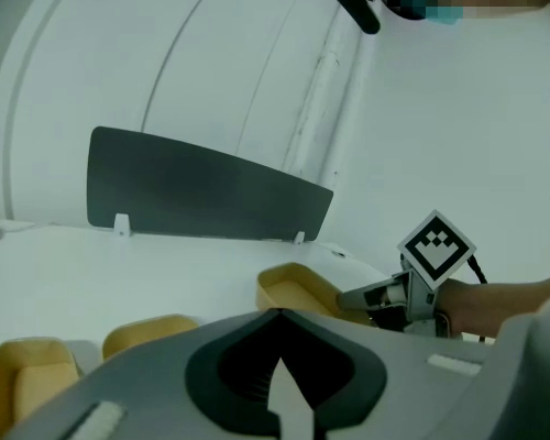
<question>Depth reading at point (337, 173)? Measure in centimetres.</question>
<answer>70.2 centimetres.</answer>
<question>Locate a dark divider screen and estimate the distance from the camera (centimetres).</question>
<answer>(202, 194), 42.0 centimetres</answer>
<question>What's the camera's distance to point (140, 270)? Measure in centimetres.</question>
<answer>26.6 centimetres.</answer>
